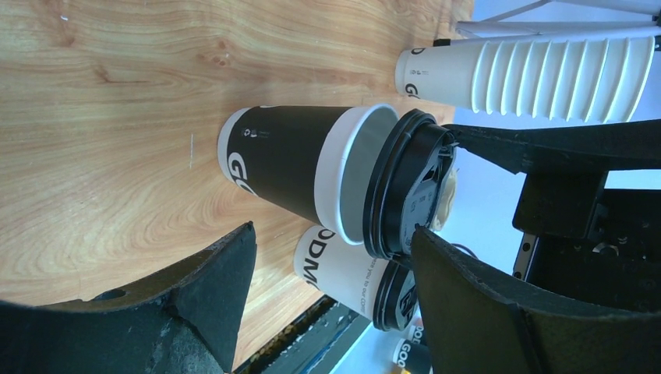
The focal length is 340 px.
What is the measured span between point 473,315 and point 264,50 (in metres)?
0.237

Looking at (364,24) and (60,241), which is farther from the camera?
(364,24)

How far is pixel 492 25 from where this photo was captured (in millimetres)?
586

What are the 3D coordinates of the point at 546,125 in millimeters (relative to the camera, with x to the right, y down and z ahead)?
(468, -144, 744)

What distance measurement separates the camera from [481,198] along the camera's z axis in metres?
0.869

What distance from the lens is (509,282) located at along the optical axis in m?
0.086

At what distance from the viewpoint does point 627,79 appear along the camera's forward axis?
32.8 centimetres

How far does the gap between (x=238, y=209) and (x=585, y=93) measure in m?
0.369

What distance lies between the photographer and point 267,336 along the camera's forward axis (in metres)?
0.347

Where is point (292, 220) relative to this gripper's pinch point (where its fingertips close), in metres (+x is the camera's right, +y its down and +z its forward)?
(-0.042, 0.012, 0.188)

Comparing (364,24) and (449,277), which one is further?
(364,24)

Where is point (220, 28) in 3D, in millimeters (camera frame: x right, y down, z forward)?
(-76, -105, 218)

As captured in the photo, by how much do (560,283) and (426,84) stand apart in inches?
12.53

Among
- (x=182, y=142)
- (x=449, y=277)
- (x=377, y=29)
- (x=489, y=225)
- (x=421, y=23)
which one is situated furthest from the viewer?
(x=489, y=225)

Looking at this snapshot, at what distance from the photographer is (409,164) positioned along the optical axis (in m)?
0.170

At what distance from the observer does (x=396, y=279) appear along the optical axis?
29.1cm

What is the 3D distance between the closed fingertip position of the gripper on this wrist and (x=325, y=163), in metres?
0.044

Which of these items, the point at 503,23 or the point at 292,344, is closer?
the point at 292,344

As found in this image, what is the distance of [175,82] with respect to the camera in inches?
7.91

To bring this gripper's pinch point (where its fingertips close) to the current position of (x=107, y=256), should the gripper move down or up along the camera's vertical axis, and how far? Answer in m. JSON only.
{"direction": "down", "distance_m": 0.021}

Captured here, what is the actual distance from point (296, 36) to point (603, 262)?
262 millimetres

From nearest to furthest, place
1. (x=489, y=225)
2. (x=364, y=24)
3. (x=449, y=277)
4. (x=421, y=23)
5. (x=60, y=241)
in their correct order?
1. (x=449, y=277)
2. (x=60, y=241)
3. (x=364, y=24)
4. (x=421, y=23)
5. (x=489, y=225)

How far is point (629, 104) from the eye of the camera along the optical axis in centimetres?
33.5

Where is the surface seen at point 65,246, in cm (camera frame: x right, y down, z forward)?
(-13.9, 2.9, 17.1)

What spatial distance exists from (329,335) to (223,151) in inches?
13.45

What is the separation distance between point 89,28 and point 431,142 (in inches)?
6.87

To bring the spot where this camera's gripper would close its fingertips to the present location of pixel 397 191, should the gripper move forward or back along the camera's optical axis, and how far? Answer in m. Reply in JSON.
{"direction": "forward", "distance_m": 0.019}
